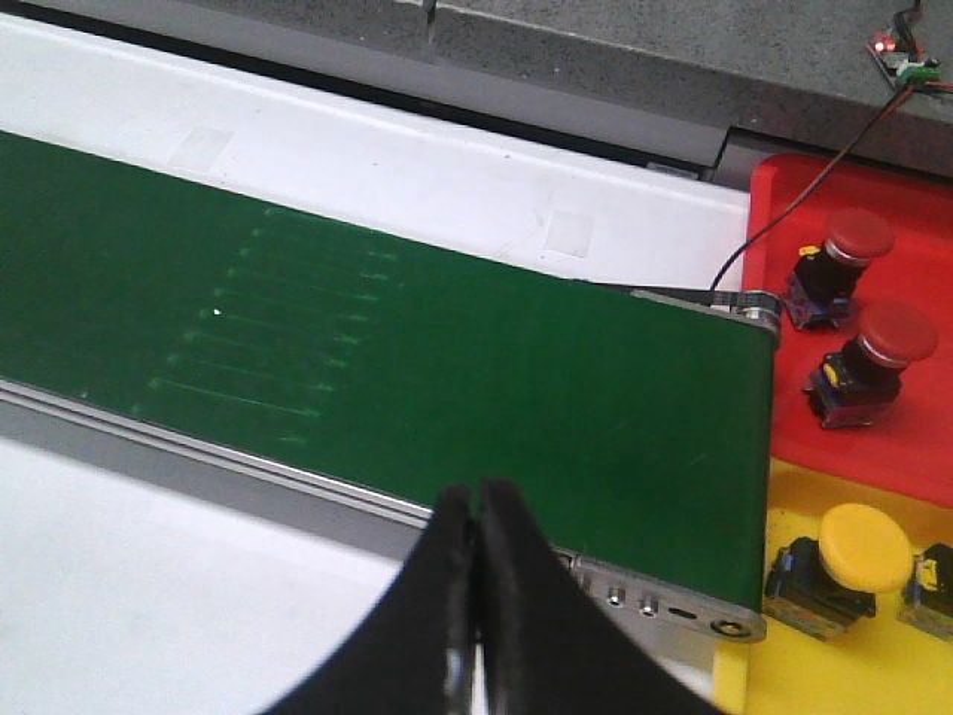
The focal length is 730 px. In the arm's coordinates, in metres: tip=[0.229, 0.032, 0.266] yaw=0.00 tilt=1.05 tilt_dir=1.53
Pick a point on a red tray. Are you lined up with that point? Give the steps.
Red tray: pixel (901, 455)
Going straight down, the gripper lands: below the picture
Offset right in the picture ≈ 0.250 m
Offset up in the picture ≈ 0.165 m
Picture right, in the arm's axes = (cos(yaw), sin(yaw)) = (cos(0.00), sin(0.00)) = (1.000, 0.000)
Picture up, in the arm's axes = (-sin(yaw), cos(yaw)) = (0.000, 1.000)
Move = offset right × picture right + offset up × picture up = 0.250 × (1.000, 0.000) + 0.165 × (0.000, 1.000) = (0.250, 0.165) m
New position = tip + move = (0.229, 0.032) + (0.250, 0.165) = (0.479, 0.197) m
Distance to move = √(0.250² + 0.165²) = 0.300 m
Lined up (within 0.02 m)? 0.300 ≥ 0.02, so no
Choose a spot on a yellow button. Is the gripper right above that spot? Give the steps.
Yellow button: pixel (865, 547)
Going straight down, the gripper lands: below the picture
Offset right in the picture ≈ 0.166 m
Offset up in the picture ≈ 0.078 m
Picture right, in the arm's axes = (cos(yaw), sin(yaw)) = (cos(0.00), sin(0.00)) = (1.000, 0.000)
Picture up, in the arm's axes = (-sin(yaw), cos(yaw)) = (0.000, 1.000)
Move = offset right × picture right + offset up × picture up = 0.166 × (1.000, 0.000) + 0.078 × (0.000, 1.000) = (0.166, 0.078) m
New position = tip + move = (0.229, 0.032) + (0.166, 0.078) = (0.395, 0.110) m
Distance to move = √(0.166² + 0.078²) = 0.183 m
Lined up (within 0.02 m)? 0.183 ≥ 0.02, so no
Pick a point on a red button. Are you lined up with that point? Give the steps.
Red button: pixel (898, 331)
Going straight down, the gripper lands: below the picture
Offset right in the picture ≈ 0.220 m
Offset up in the picture ≈ 0.190 m
Picture right, in the arm's axes = (cos(yaw), sin(yaw)) = (cos(0.00), sin(0.00)) = (1.000, 0.000)
Picture up, in the arm's axes = (-sin(yaw), cos(yaw)) = (0.000, 1.000)
Move = offset right × picture right + offset up × picture up = 0.220 × (1.000, 0.000) + 0.190 × (0.000, 1.000) = (0.220, 0.190) m
New position = tip + move = (0.229, 0.032) + (0.220, 0.190) = (0.449, 0.222) m
Distance to move = √(0.220² + 0.190²) = 0.291 m
Lined up (within 0.02 m)? 0.291 ≥ 0.02, so no
